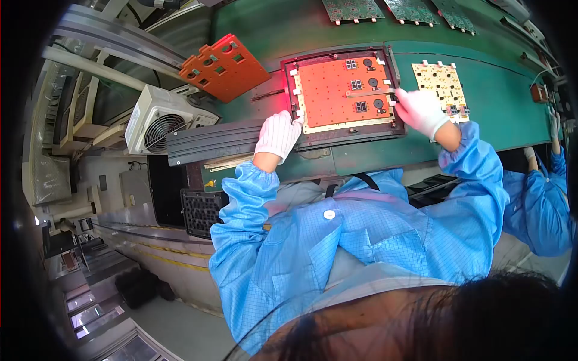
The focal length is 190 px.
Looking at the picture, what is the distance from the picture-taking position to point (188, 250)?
178.1 cm

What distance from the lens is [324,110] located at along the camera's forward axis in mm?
392

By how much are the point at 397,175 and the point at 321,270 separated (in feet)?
1.521

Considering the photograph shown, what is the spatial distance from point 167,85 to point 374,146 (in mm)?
583

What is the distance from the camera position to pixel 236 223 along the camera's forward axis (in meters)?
0.327

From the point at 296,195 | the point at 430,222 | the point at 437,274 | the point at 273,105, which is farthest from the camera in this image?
the point at 296,195

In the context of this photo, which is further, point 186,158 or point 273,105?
point 273,105

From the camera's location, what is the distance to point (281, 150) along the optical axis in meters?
0.352

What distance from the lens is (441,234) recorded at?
18.9 cm

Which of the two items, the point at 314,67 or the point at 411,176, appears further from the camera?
the point at 411,176

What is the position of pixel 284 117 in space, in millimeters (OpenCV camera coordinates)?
(-28, -114, 358)

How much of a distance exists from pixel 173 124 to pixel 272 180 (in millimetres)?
279

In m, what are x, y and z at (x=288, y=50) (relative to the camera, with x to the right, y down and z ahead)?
(-0.031, -0.363, 0.451)

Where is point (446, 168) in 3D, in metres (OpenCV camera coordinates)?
(0.279, -0.012, 0.267)

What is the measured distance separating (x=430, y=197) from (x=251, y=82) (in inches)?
35.03

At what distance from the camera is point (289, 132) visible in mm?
364

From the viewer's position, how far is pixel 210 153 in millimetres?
378

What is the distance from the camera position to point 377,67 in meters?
0.351

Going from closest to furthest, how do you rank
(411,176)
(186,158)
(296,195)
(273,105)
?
1. (186,158)
2. (273,105)
3. (296,195)
4. (411,176)

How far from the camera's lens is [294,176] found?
1.543ft

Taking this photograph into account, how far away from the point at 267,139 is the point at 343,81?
21.8 cm

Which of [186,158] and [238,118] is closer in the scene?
[186,158]

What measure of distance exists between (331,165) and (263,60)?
14.50 inches
